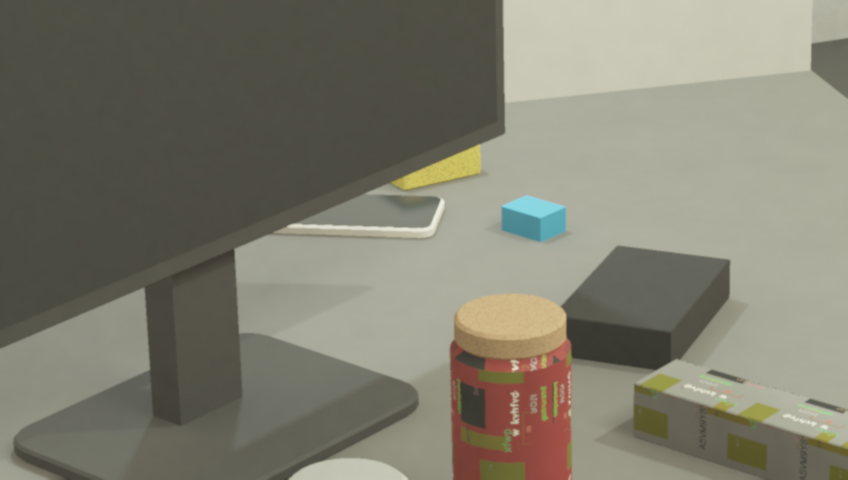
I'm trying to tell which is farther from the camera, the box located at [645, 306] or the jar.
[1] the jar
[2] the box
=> 2
